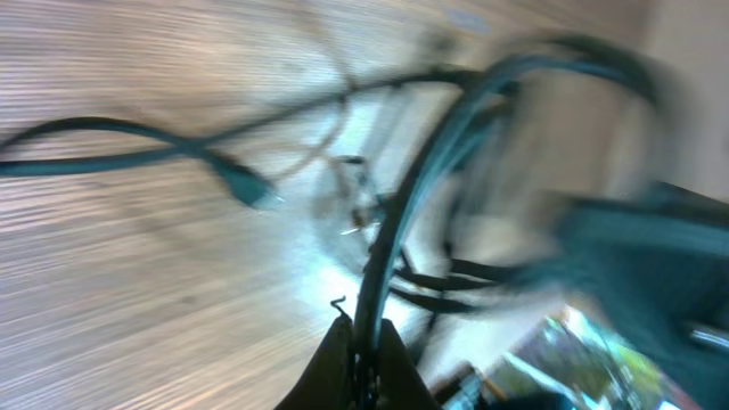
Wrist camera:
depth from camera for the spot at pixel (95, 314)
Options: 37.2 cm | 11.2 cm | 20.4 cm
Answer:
20.4 cm
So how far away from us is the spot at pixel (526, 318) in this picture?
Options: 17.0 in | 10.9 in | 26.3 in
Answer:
26.3 in
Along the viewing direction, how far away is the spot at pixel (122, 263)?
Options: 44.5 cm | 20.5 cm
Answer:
20.5 cm
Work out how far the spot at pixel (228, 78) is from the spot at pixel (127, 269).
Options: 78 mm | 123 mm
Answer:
123 mm
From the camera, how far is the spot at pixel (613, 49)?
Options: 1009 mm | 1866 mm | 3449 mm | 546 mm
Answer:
546 mm
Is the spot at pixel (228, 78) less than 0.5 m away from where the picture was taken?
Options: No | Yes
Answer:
Yes
